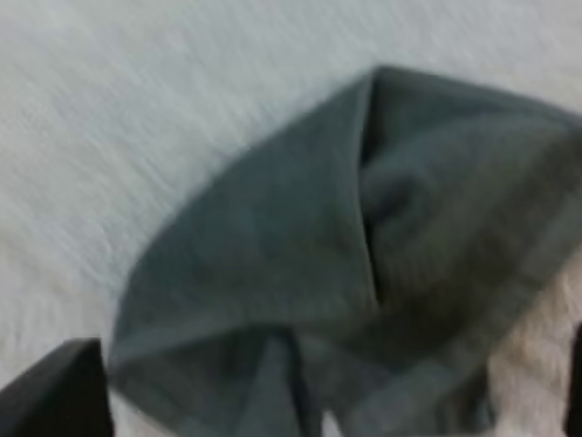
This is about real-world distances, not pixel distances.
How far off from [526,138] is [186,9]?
19.1 cm

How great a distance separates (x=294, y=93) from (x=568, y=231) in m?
0.151

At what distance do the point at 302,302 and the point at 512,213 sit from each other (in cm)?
10.8

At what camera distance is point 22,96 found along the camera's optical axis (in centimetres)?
39.7

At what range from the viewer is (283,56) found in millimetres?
375

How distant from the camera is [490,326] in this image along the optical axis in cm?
33.4

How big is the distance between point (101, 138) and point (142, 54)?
51mm

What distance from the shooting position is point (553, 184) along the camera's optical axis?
0.337 metres

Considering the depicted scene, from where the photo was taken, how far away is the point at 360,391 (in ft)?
1.111

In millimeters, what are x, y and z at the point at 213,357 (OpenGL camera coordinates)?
(-38, -69, -351)

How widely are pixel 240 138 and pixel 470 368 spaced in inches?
6.35

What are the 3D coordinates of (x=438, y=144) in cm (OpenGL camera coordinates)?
(7.1, 3.6, -34.4)

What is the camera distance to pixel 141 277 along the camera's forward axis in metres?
0.366

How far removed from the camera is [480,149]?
340 millimetres

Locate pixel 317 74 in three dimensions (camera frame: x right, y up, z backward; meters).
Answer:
(0.014, 0.075, -0.370)

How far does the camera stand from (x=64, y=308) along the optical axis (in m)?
0.375

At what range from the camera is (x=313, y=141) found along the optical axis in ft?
1.180

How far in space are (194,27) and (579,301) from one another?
23.9 centimetres
